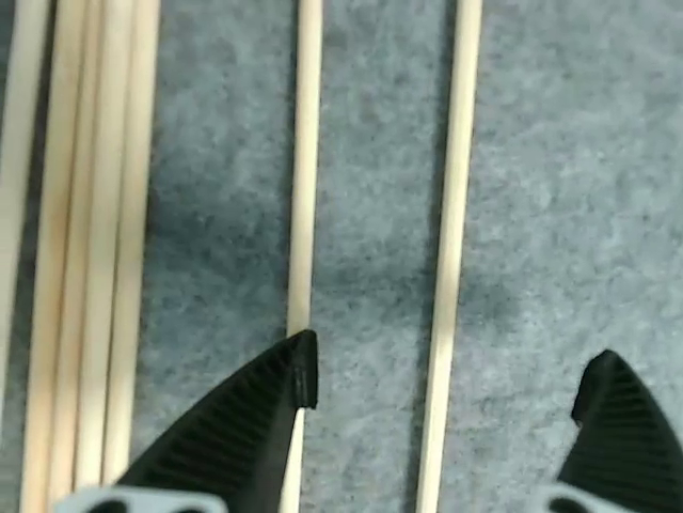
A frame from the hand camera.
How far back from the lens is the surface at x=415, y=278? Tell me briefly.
About 13 centimeters.
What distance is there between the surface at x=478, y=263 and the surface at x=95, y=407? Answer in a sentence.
That's roughly 11 centimeters.
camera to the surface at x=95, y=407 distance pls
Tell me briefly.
Roughly 12 centimeters from the viewpoint.
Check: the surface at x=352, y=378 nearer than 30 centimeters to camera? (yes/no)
Yes
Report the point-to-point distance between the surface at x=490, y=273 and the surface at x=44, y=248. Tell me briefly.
Roughly 11 centimeters.
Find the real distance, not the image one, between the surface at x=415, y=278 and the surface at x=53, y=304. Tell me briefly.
Estimated: 9 centimeters.
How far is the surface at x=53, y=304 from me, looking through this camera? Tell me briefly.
Maybe 12 centimeters.
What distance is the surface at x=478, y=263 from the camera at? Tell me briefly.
13 centimeters or so.
